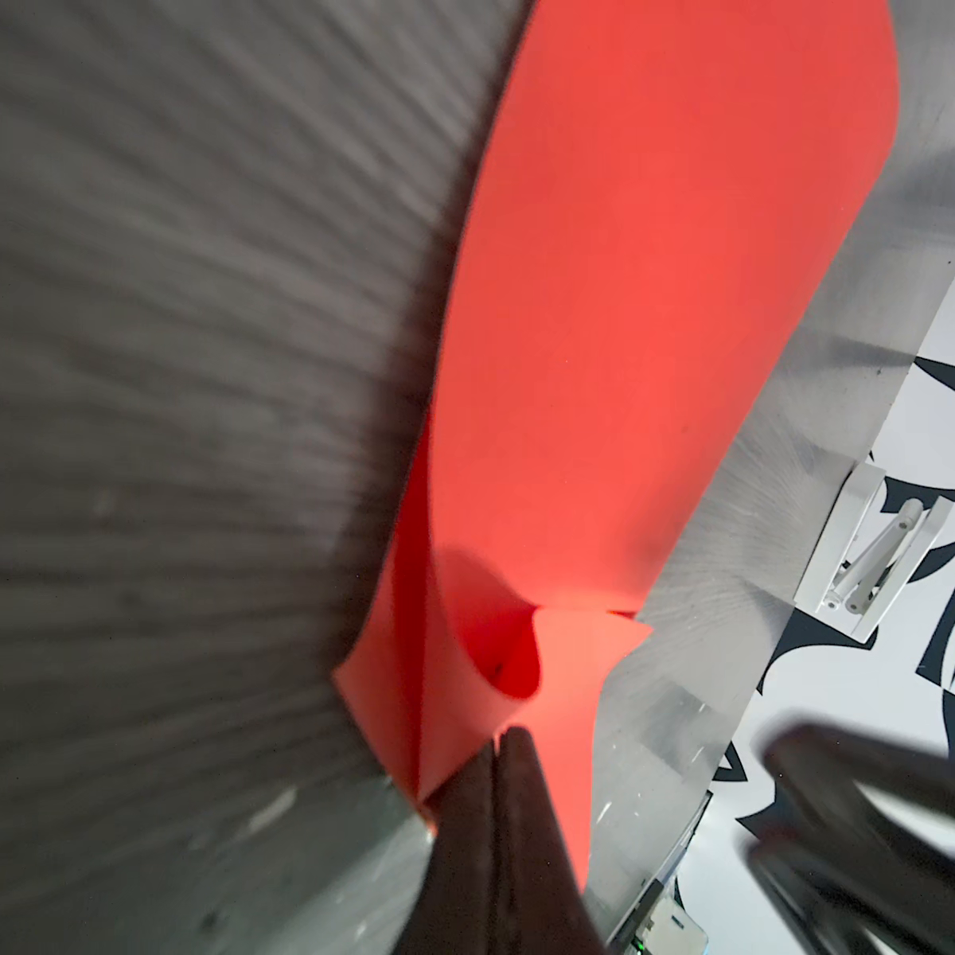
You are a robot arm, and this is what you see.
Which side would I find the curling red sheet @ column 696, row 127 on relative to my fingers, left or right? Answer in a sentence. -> To line up with the curling red sheet, the gripper must shift right.
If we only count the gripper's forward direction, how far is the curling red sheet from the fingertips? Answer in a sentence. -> Measured along the approach axis, the fingertips are short of the curling red sheet by 1.5 centimetres.
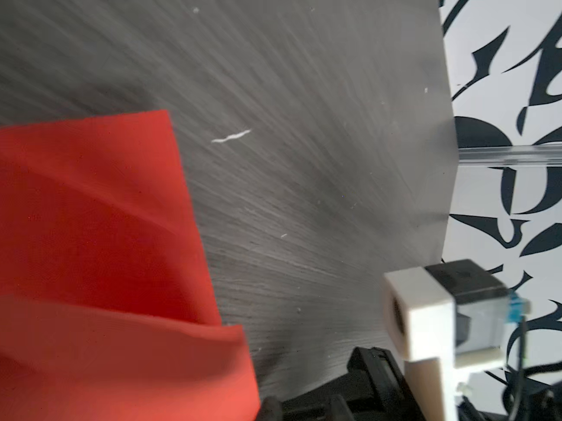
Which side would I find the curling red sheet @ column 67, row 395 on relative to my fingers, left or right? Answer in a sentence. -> To line up with the curling red sheet, the gripper must shift left.
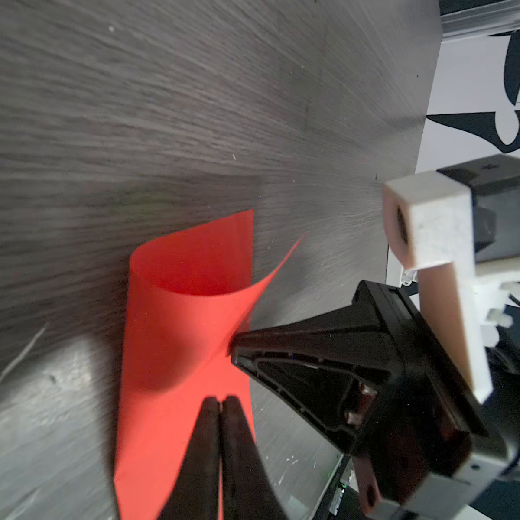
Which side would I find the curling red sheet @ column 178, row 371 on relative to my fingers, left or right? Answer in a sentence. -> To line up with the curling red sheet, the gripper must shift left.
